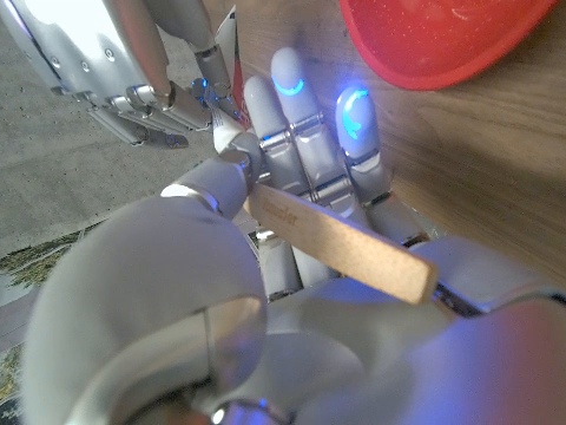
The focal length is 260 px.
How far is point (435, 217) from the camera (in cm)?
25.9
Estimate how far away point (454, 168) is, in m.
0.223
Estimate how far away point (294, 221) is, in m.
0.097
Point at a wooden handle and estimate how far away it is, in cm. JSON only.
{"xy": [366, 257], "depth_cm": 7.7}
